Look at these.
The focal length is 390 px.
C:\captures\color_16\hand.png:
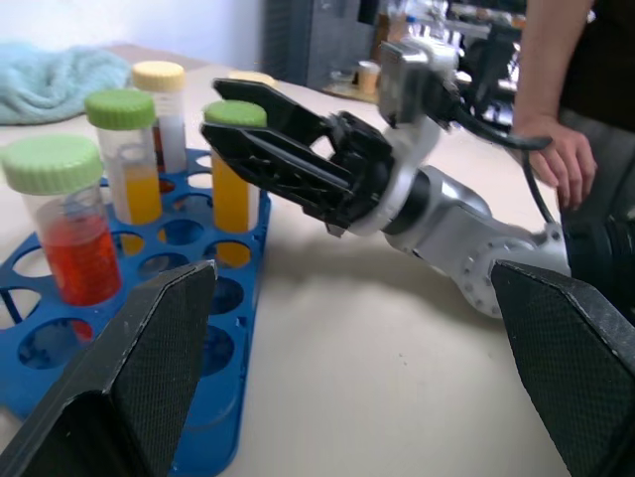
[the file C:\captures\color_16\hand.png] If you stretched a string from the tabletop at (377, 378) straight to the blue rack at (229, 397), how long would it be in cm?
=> 9.6
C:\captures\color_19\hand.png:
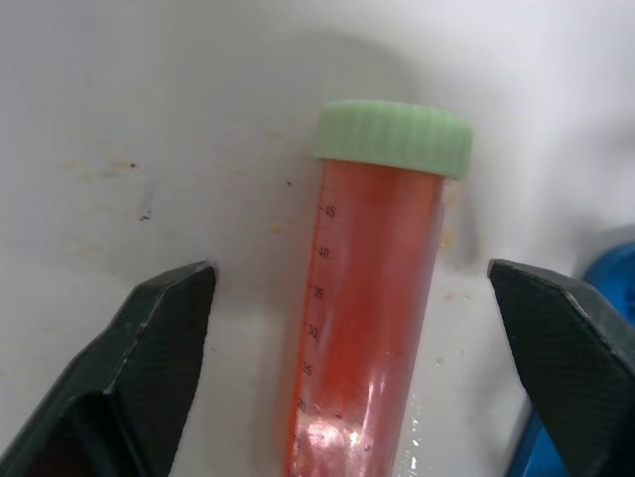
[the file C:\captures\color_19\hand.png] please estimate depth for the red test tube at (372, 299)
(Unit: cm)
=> 8.5
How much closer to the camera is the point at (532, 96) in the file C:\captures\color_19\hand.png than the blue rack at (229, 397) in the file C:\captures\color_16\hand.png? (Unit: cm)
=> 5.8
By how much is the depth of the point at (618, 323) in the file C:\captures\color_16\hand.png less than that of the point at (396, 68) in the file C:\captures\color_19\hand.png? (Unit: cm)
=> 3.0
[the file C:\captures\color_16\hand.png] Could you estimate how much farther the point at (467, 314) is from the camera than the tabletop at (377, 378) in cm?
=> 5.0
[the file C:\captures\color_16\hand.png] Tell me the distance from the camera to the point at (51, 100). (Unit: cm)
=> 44.0
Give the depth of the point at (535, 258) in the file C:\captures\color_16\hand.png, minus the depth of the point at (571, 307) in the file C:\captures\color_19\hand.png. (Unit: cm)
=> 17.0
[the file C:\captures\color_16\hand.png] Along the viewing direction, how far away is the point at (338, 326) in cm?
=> 25.1
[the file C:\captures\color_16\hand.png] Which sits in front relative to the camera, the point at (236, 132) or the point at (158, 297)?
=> point at (158, 297)
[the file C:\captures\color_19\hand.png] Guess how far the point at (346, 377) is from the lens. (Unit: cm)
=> 8.9
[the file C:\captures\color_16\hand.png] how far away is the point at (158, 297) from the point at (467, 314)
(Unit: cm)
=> 24.6
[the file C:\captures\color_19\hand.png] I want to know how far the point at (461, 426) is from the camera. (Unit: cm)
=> 11.6
